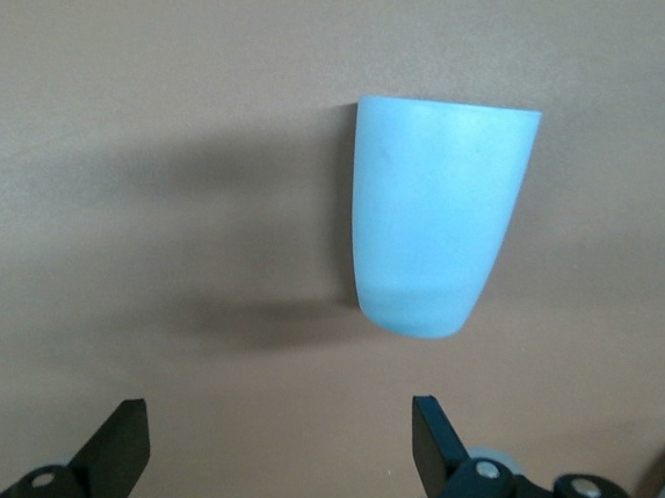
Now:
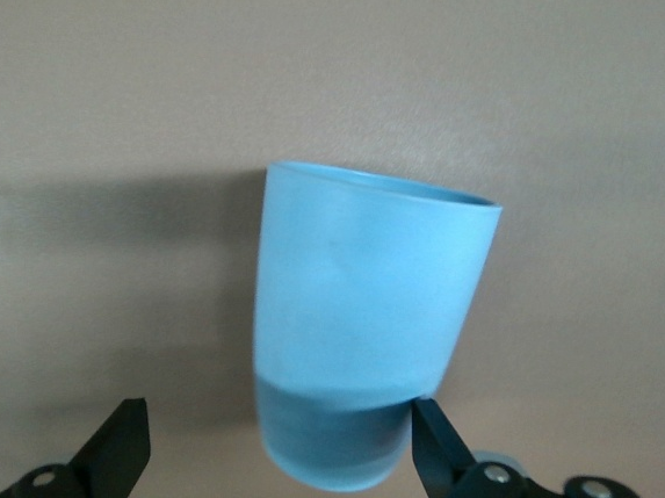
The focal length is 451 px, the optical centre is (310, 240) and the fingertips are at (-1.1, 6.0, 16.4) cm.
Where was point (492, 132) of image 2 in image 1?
[560, 60]
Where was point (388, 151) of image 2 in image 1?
[464, 81]
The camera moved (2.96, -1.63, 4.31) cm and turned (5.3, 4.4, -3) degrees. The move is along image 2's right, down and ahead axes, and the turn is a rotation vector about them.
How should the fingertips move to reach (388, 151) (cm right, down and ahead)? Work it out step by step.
Same point in image 1: (464, 81)
Lens distortion: small
Without the rotation = (464, 81) rotated by (-5.3, -4.4, 3) degrees = (429, 136)
Parallax in x = 429 − 388 = 41 px
Pixels from centre = 429 − 310 = 119 px
Depth = (focal length × move right − pixels from centre × move ahead) ÷ parallax = (451 × 2.96 − 119 × 4.31) ÷ 41 = (1334.96 − 512.89) ÷ 41 = 822.07 ÷ 41 = 20.1 cm
Right of the camera = (x − centre x) × depth ÷ focal length = (388 − 310) × 20.1 ÷ 451 = 3.5 cm
Down from the camera = (y − centre y) × depth ÷ focal length = (151 − 240) × 20.1 ÷ 451 = -4.0 cm
Offset = (right, down, depth) − fingertips = (3.5, -4.0, 20.1) − (-1.1, 6.0, 16.4) = (4.6, -10.0, 3.7) cm
Between the fingers? no
